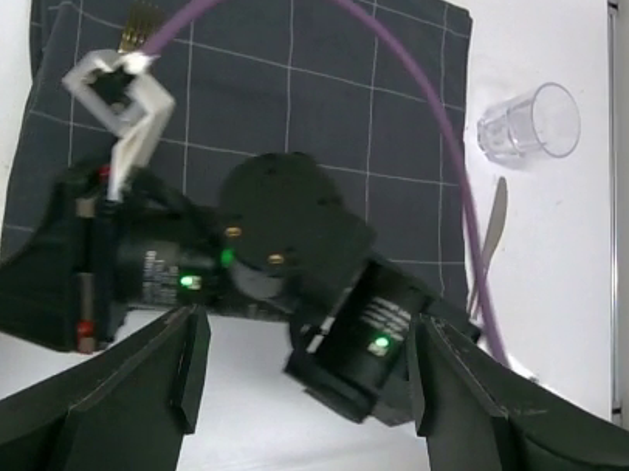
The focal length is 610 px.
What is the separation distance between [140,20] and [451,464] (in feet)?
1.639

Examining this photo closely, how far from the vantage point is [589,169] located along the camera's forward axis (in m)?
0.837

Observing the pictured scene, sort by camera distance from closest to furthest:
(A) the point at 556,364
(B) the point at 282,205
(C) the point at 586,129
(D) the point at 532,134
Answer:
(B) the point at 282,205
(D) the point at 532,134
(A) the point at 556,364
(C) the point at 586,129

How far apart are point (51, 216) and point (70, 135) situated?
192 mm

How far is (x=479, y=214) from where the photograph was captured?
724 millimetres

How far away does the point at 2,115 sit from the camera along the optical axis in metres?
0.469

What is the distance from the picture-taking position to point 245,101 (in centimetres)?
56.9

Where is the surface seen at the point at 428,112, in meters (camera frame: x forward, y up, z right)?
(0.680, 0.137, 0.127)

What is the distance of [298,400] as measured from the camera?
0.584 m

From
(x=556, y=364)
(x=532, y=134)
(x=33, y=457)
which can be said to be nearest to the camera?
(x=33, y=457)

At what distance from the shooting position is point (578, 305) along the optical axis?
0.811 m

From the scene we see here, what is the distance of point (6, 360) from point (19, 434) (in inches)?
17.23

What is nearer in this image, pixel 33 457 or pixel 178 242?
pixel 33 457

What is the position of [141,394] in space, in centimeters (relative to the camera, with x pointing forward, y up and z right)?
(10.9, -2.9, -3.1)

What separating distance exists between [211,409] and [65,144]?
0.255m

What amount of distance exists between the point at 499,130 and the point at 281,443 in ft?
1.391

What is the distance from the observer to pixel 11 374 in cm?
46.0

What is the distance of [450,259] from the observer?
0.688m

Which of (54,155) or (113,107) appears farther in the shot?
(54,155)

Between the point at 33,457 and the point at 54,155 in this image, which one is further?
the point at 54,155

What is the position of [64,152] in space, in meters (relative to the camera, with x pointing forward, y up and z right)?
(0.485, 0.065, -0.197)

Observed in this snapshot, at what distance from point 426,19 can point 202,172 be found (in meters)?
0.324

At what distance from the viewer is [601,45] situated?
867mm
